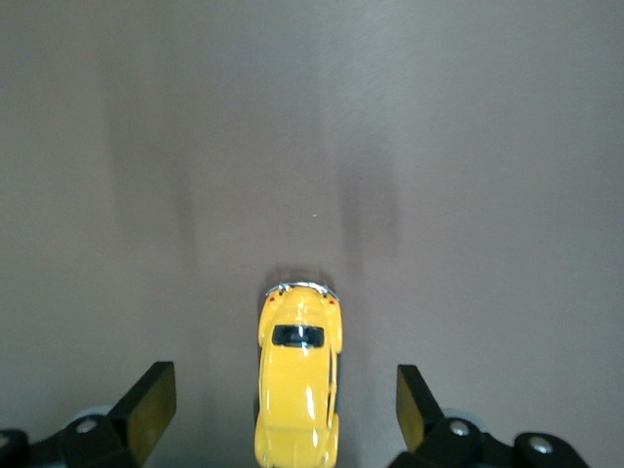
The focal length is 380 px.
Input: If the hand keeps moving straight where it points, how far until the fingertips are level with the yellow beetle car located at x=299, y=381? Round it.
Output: 2 centimetres
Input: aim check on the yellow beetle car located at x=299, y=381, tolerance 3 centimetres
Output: yes
